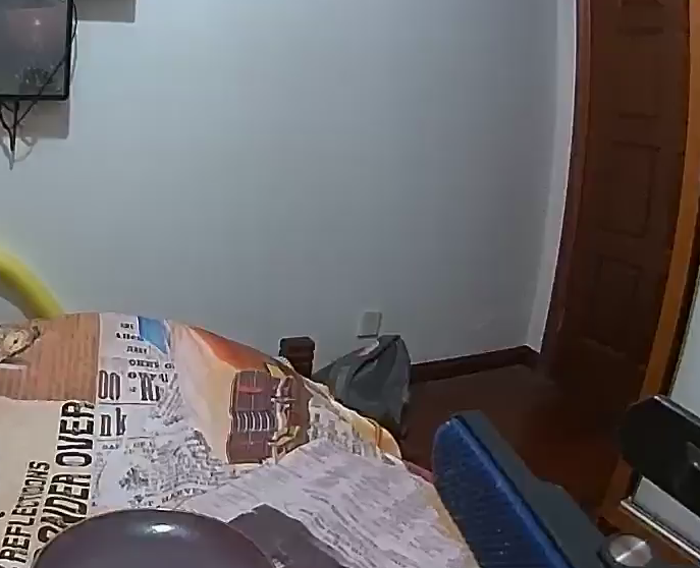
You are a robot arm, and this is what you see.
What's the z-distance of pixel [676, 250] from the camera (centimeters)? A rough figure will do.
136 cm
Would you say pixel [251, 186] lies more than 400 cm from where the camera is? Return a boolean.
false
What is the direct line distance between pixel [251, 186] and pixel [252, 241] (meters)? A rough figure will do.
0.17 m
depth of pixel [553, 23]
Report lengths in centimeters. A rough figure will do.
234 cm
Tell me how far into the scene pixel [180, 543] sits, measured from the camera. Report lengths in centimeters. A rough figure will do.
50 cm
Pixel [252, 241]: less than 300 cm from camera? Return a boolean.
true
